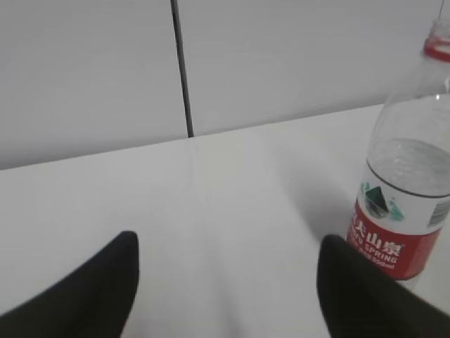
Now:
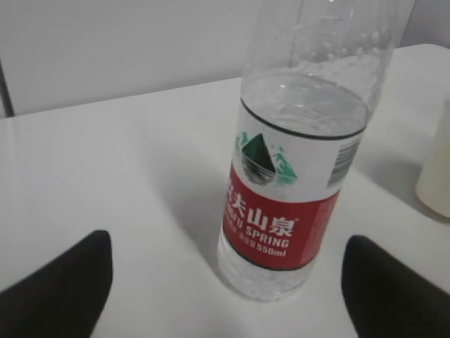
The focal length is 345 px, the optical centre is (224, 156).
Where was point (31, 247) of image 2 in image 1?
[215, 233]
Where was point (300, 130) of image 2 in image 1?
[408, 189]
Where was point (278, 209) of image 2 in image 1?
[389, 236]
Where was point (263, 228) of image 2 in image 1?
[377, 247]
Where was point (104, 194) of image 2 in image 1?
[257, 202]
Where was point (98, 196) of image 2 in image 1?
[254, 203]
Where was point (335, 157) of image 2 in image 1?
[433, 209]
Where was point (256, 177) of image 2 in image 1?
[374, 213]
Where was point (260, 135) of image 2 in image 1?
[379, 187]
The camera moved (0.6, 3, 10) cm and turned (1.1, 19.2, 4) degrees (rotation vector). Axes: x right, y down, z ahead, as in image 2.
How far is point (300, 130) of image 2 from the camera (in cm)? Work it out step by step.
Match in image 1: (408, 189)
Lens distortion: small
With the camera's turn undone = (408, 189) rotated by (-1.1, -19.2, -4) degrees = (280, 184)
Shift in y = 184 - 130 = 54 px
Pixels from centre = 184 - 156 = 28 px
Depth = (focal length * move down - pixels from centre * move ahead) / shift = (345 * 3 - 28 * 10) / 54 = (1035 - 280) / 54 = 755 / 54 = 14.0 cm
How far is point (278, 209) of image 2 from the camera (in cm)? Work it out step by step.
Match in image 1: (389, 236)
Lens distortion: small
With the camera's turn undone = (389, 236) rotated by (-1.1, -19.2, -4) degrees = (268, 228)
Shift in y = 228 - 209 = 19 px
Pixels from centre = 228 - 156 = 72 px
Depth = (focal length * move down - pixels from centre * move ahead) / shift = (345 * 3 - 72 * 10) / 19 = (1035 - 720) / 19 = 315 / 19 = 16.6 cm
